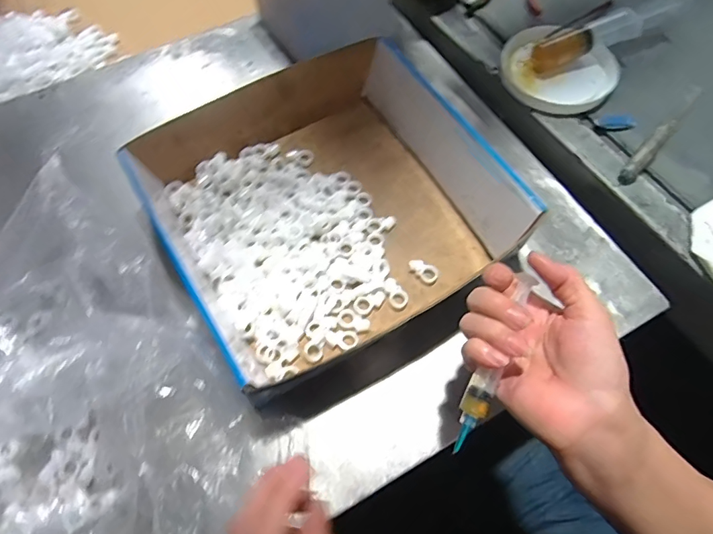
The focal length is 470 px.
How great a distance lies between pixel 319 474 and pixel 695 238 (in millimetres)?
416

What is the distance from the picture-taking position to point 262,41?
2.111ft

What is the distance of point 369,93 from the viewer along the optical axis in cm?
56.6

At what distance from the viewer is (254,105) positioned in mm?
501

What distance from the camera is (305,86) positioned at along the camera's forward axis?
0.52m

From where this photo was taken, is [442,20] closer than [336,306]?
No

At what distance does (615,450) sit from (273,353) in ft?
0.88

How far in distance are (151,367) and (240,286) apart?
112 mm

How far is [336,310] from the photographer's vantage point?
44.5cm

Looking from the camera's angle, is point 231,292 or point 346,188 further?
point 346,188

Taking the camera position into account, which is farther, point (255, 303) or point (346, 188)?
point (346, 188)

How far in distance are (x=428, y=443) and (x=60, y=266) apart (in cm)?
35.4

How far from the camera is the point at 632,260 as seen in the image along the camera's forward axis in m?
0.49

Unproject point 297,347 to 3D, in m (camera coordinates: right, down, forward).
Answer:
(-0.053, 0.073, 0.421)

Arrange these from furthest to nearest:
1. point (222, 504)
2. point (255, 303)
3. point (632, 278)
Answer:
point (632, 278), point (255, 303), point (222, 504)

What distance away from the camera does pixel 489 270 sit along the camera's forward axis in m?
0.33

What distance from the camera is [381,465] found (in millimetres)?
395

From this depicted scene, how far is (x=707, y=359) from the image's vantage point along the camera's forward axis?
488 millimetres

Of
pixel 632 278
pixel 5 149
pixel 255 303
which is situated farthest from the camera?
pixel 5 149

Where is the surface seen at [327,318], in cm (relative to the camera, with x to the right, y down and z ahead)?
(-2.7, 4.8, 43.9)

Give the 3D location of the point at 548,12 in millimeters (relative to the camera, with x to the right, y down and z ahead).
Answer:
(290, -386, 710)

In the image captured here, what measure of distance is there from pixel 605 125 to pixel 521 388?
37.3 centimetres

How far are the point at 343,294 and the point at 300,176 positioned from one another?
0.15m
